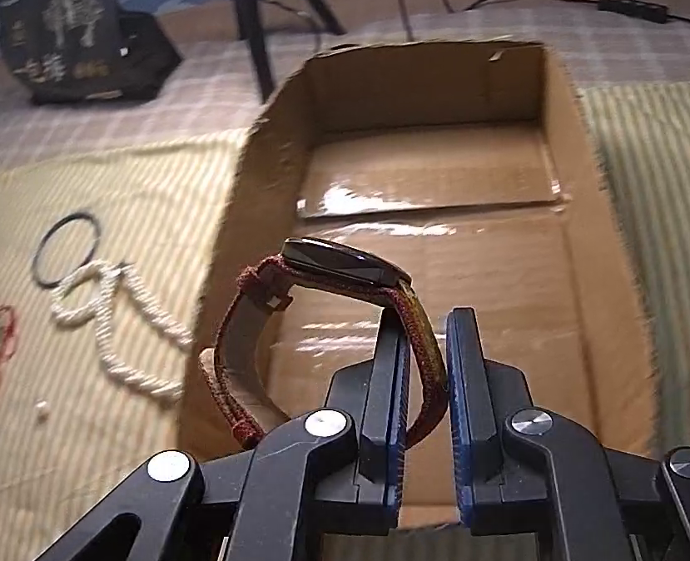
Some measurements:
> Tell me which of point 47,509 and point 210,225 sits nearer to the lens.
point 47,509
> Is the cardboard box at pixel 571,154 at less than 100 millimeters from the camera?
nope
